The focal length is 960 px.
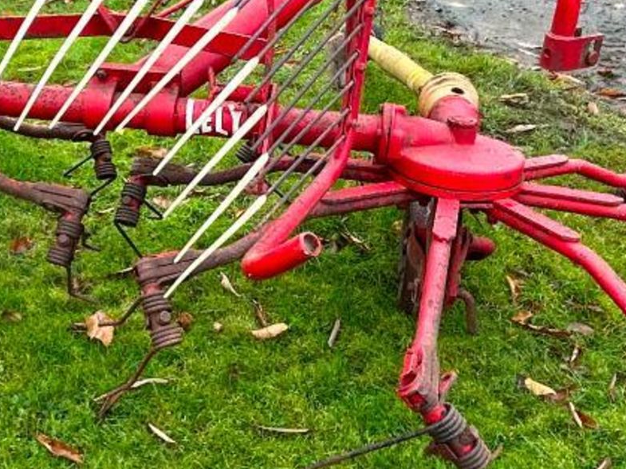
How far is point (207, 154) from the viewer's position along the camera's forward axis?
4.48 meters

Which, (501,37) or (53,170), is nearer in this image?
(53,170)

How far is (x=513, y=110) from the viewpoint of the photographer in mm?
5086

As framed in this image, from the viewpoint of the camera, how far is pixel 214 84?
128 inches

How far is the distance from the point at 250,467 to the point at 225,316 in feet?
2.54

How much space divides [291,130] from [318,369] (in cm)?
94

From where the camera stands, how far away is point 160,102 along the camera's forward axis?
9.34ft

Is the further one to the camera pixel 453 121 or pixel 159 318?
pixel 453 121

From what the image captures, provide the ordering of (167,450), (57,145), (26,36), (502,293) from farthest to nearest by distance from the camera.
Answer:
1. (57,145)
2. (502,293)
3. (167,450)
4. (26,36)

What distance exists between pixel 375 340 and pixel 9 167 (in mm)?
1912

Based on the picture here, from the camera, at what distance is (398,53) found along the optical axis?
12.9ft

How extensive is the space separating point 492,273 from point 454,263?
34.9 inches

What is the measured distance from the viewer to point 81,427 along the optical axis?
307 cm

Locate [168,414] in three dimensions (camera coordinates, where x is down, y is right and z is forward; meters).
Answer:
(0.60, -0.48, 3.15)

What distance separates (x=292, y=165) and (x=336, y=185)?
93cm

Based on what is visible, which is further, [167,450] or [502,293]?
[502,293]

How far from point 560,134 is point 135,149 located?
2.07 m

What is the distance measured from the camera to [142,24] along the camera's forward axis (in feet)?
8.96

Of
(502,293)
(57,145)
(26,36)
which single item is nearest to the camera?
(26,36)

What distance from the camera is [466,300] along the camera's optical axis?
354cm

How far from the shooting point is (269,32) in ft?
8.93

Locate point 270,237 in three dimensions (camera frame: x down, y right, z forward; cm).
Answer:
(1, -12, 258)

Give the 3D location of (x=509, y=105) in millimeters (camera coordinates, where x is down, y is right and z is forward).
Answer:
(-666, 1000, 5124)
